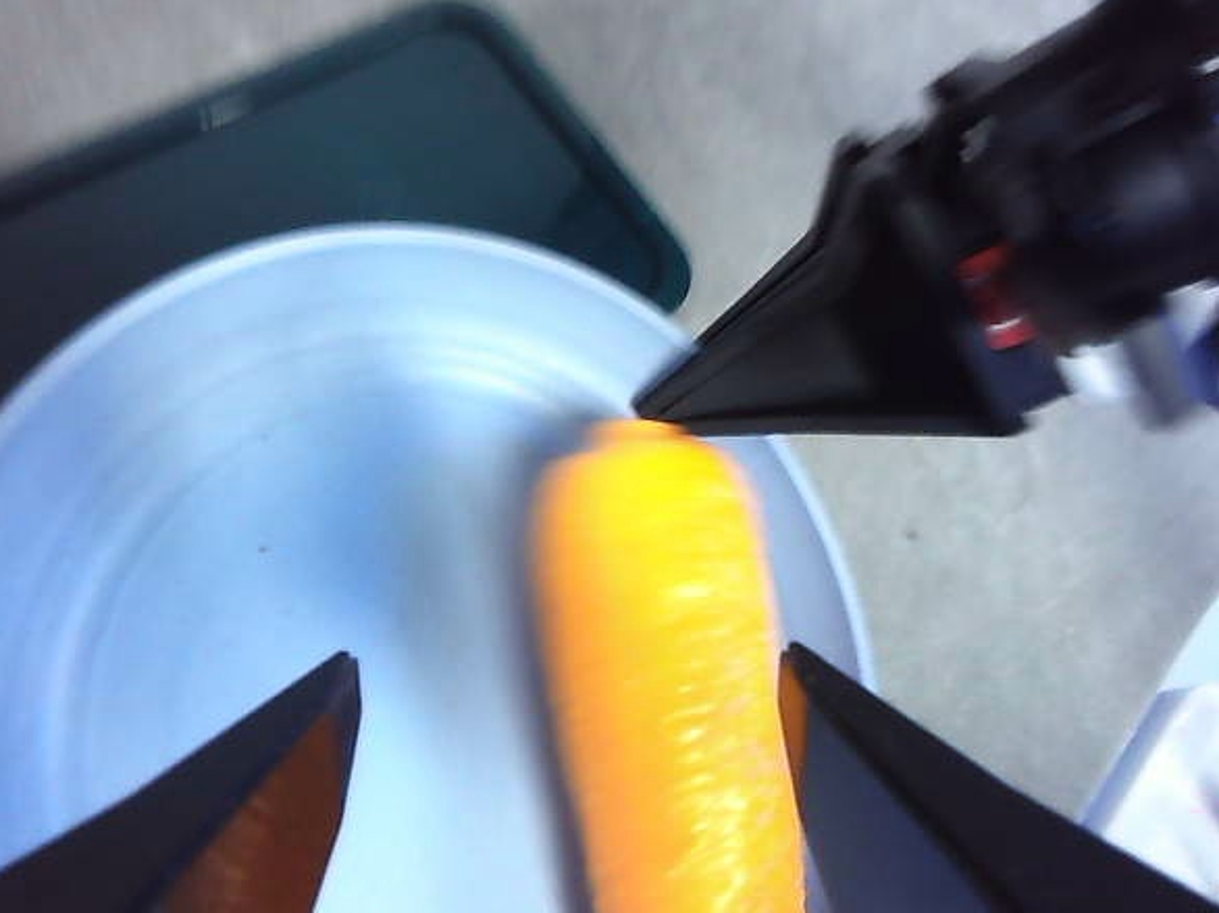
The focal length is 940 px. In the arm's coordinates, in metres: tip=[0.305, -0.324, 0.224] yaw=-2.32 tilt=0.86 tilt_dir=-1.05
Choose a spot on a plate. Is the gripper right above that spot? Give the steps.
Plate: at (269, 468)
Where the gripper would land: (371, 815)
Offset right in the image ≈ -0.044 m
Offset up in the image ≈ 0.074 m
Image right, in the arm's axes = (cos(yaw), sin(yaw)) = (cos(-2.32), sin(-2.32)) = (-0.681, -0.732)
Image up, in the arm's axes = (-sin(yaw), cos(yaw)) = (0.732, -0.681)
Move = offset right × image right + offset up × image up = -0.044 × (-0.681, -0.732) + 0.074 × (0.732, -0.681) = (0.084, -0.018) m
Goal = tip + move = (0.305, -0.324) + (0.084, -0.018) = (0.389, -0.342) m
Length of the move = √(0.084² + (-0.018)²) = 0.086 m
Lined up (within 0.02 m)? 0.086 ≥ 0.02, so no
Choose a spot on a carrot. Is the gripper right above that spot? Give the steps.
Carrot: at (675, 660)
Where the gripper would land: (371, 815)
Offset right in the image ≈ 0.050 m
Offset up in the image ≈ 0.023 m
Image right, in the arm's axes = (cos(yaw), sin(yaw)) = (cos(-2.32), sin(-2.32)) = (-0.681, -0.732)
Image up, in the arm's axes = (-sin(yaw), cos(yaw)) = (0.732, -0.681)
Move = offset right × image right + offset up × image up = 0.050 × (-0.681, -0.732) + 0.023 × (0.732, -0.681) = (-0.017, -0.052) m
Goal = tip + move = (0.305, -0.324) + (-0.017, -0.052) = (0.288, -0.376) m
Length of the move = √((-0.017)² + (-0.052)²) = 0.055 m
Lined up (within 0.02 m)? 0.055 ≥ 0.02, so no
